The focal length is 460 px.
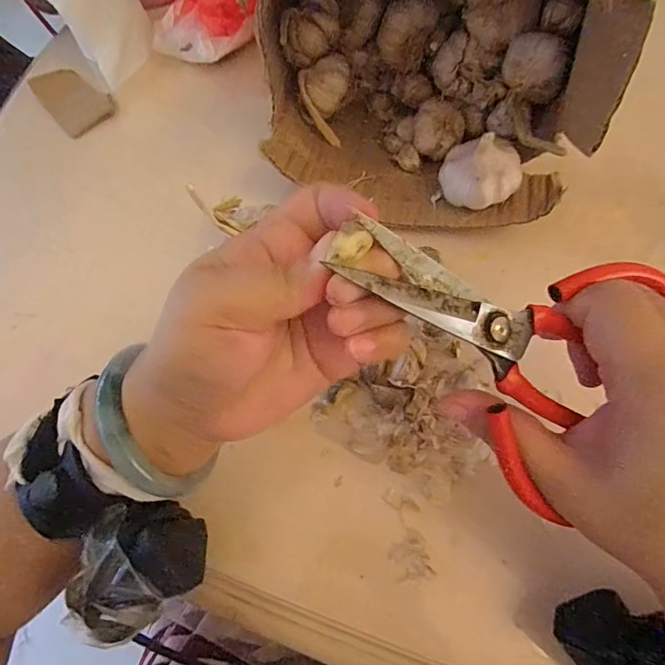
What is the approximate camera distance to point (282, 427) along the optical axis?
0.307 meters

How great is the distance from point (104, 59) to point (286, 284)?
0.425 meters

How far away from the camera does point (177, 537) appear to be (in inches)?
8.52

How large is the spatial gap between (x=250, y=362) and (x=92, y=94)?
41.7 cm

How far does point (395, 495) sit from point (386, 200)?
221 millimetres

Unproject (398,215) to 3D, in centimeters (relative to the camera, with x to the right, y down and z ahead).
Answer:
(5.1, -9.1, 35.7)

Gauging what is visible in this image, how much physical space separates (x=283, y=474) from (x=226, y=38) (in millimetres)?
401

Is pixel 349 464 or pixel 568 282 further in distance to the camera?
pixel 349 464

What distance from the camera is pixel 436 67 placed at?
1.240 feet

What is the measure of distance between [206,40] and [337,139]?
6.69 inches

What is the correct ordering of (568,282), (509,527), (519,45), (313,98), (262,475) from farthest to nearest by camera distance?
(313,98), (519,45), (262,475), (509,527), (568,282)

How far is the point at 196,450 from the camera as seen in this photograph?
8.54 inches

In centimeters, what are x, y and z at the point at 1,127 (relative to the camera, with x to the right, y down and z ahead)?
(-32.4, -20.0, 44.9)

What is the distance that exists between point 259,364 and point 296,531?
148 mm

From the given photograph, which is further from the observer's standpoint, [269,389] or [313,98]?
[313,98]

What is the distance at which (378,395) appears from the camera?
0.302 metres

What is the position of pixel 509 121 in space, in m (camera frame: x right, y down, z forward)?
(0.132, -0.158, 0.343)

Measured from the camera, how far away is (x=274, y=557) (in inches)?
11.08

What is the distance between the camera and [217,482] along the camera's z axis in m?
0.295

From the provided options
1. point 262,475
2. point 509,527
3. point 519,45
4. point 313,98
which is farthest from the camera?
point 313,98

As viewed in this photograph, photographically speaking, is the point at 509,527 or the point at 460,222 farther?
the point at 460,222

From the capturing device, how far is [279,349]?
0.650 feet

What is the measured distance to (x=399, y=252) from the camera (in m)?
0.168
